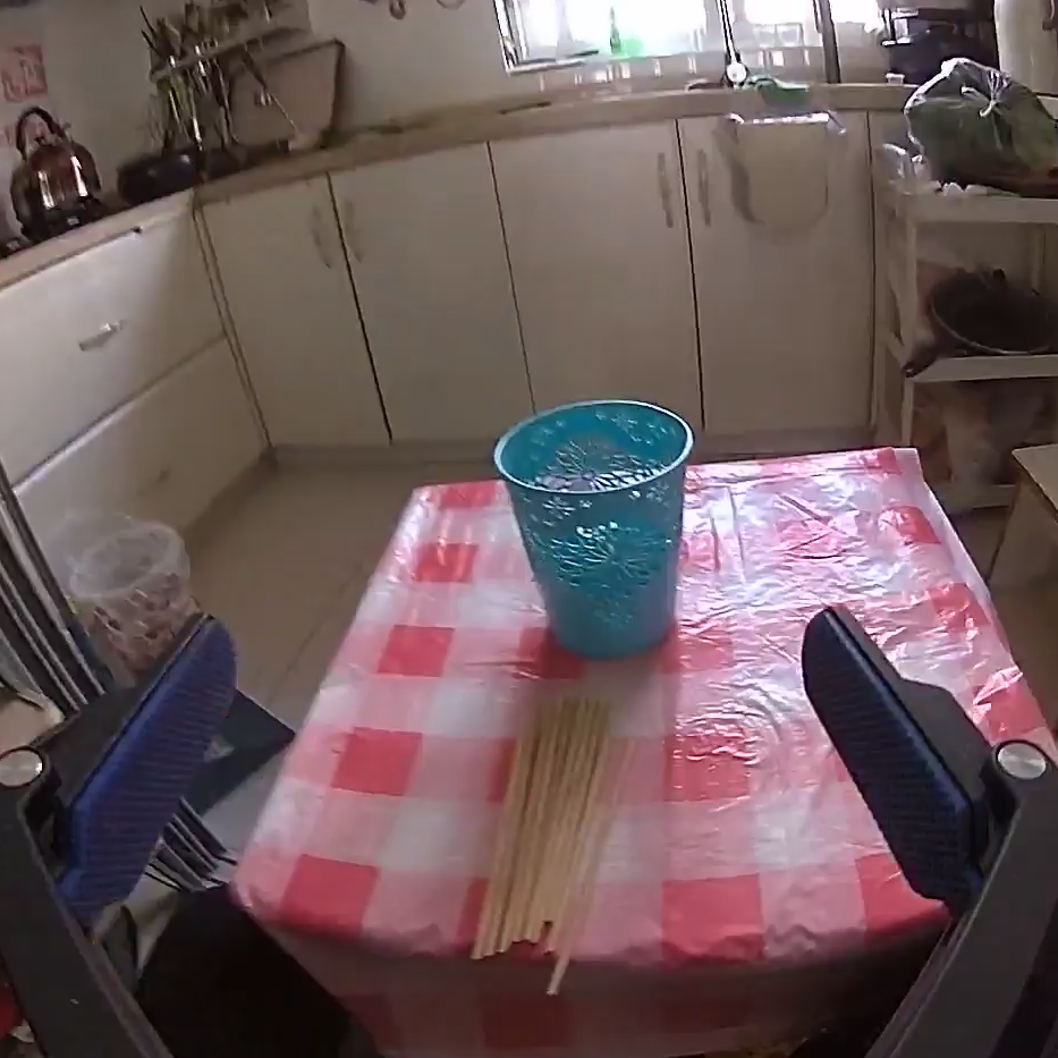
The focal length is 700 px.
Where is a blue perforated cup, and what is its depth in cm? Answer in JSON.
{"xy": [623, 502], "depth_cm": 42.2}
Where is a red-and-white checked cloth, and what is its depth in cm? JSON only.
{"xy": [748, 881], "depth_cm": 30.5}
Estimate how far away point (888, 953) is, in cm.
24.9
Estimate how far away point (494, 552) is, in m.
0.63
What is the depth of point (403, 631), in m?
0.55
